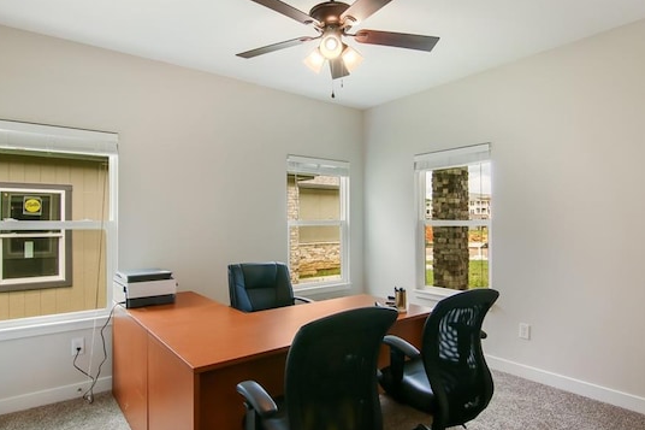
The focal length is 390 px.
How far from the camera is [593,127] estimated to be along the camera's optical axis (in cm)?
279

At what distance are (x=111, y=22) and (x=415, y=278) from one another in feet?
11.2

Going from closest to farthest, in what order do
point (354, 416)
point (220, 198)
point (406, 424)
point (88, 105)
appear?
1. point (354, 416)
2. point (406, 424)
3. point (88, 105)
4. point (220, 198)

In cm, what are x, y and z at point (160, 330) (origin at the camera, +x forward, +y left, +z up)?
(208, 86, -61)

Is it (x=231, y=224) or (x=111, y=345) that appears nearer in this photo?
(x=111, y=345)

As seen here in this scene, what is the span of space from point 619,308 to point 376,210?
2468mm

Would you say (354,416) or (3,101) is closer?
(354,416)

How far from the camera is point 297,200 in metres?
4.21

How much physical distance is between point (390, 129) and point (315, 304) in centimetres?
237

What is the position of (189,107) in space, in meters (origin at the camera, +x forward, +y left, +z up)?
(3.44, 1.16, 0.94)

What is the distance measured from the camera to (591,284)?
2799 mm

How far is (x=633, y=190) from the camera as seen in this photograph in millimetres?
2599

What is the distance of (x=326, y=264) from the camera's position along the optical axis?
4482mm

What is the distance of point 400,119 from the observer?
4229 millimetres

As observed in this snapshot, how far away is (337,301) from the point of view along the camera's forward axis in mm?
2874

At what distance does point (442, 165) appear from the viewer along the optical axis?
3824 millimetres

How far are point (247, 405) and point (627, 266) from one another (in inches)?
105

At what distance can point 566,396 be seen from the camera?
9.19ft

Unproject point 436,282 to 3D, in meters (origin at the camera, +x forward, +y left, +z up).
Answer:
(4.05, -1.20, -0.71)

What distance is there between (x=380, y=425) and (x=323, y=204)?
9.92ft

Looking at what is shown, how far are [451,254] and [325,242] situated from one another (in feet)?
4.61

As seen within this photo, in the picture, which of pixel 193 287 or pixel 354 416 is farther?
pixel 193 287

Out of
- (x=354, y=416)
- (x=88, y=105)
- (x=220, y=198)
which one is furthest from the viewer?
(x=220, y=198)
